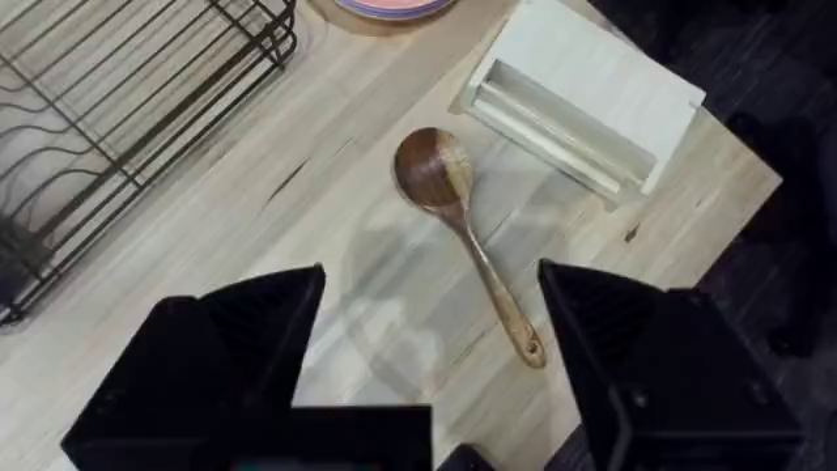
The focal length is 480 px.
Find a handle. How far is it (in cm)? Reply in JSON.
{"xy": [518, 327], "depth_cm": 43.5}
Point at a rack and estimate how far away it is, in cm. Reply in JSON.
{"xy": [128, 72], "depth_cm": 44.7}
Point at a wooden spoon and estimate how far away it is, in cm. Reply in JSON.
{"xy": [434, 177], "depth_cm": 43.9}
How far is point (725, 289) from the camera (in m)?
1.323
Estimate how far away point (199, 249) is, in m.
0.432
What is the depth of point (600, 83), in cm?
42.2
